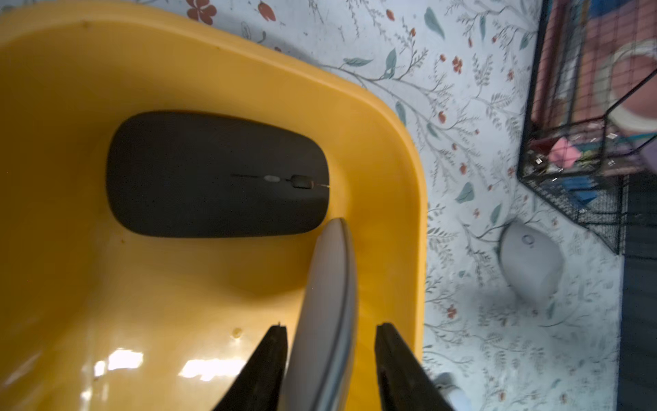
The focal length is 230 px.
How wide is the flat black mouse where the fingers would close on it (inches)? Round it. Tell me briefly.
About 2 in across.

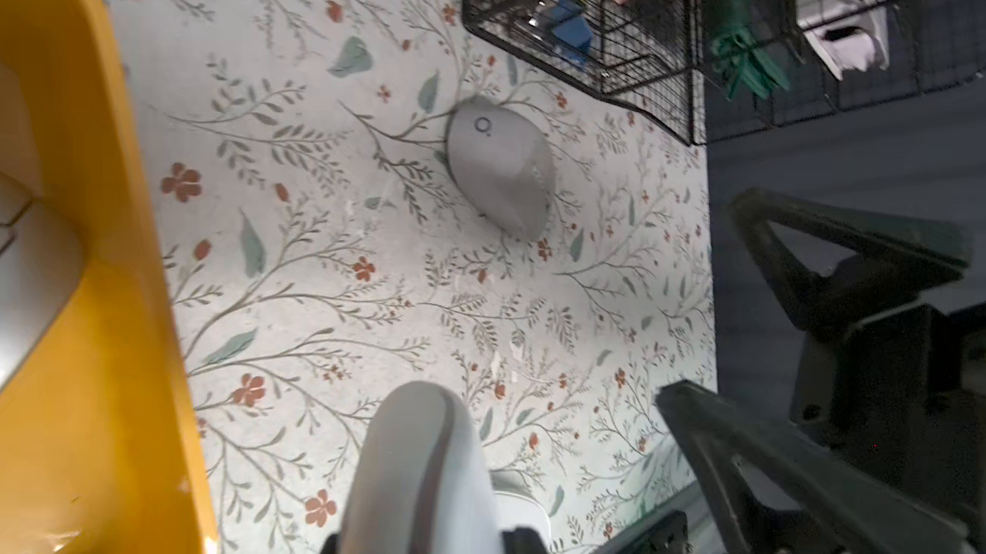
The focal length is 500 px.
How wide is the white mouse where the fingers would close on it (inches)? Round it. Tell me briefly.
About 3 in across.

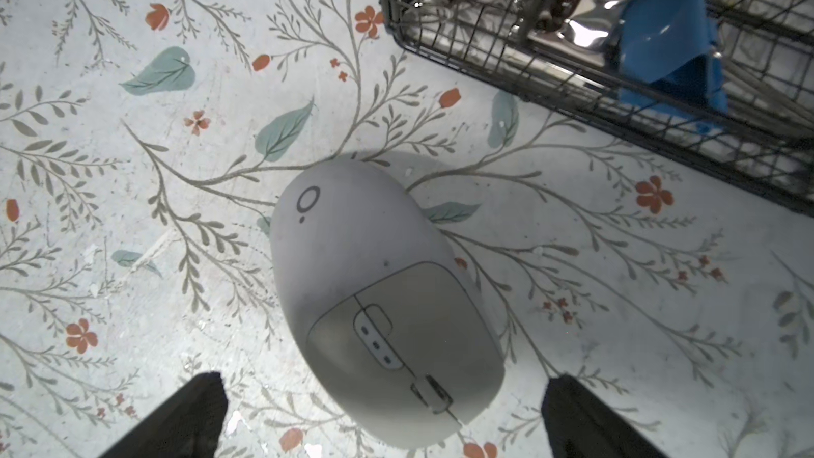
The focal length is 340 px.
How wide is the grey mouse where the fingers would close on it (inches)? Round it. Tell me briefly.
About 2 in across.

